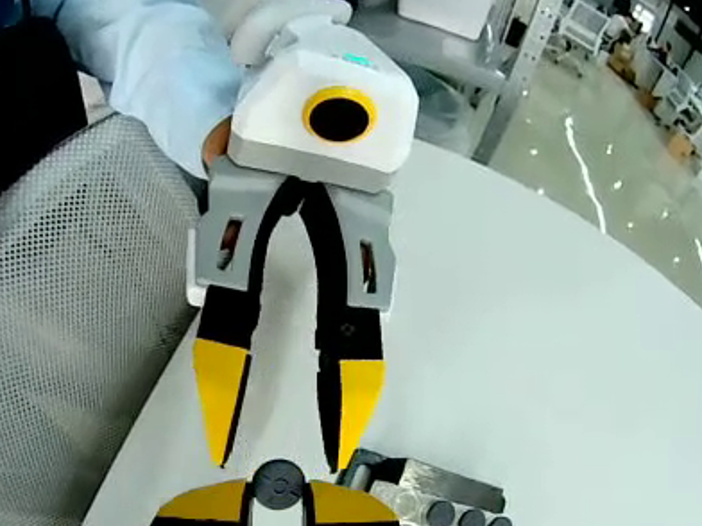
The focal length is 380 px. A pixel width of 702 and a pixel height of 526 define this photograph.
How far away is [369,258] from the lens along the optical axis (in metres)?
0.17

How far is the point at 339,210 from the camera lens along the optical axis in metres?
0.17

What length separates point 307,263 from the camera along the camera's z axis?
33.1cm

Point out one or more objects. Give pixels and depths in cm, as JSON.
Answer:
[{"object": "small dark rubber stopper", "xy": [274, 485], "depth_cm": 10.5}]

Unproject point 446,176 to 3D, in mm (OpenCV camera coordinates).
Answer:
(118, -105, 440)

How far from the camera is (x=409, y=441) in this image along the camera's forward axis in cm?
25.9

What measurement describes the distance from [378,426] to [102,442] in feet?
0.88

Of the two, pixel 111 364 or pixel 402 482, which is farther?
pixel 111 364

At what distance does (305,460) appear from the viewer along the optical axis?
0.24 meters

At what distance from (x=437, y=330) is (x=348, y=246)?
0.588 feet

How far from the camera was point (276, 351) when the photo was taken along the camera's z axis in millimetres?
280

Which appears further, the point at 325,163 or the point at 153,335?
the point at 153,335

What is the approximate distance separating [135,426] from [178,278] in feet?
0.43

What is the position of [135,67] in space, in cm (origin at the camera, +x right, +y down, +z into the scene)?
(-13.4, -13.5, 19.5)

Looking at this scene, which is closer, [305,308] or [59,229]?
[59,229]

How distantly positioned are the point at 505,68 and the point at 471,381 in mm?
842

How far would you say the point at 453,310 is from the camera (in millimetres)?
332

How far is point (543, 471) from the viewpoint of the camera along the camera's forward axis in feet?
0.86
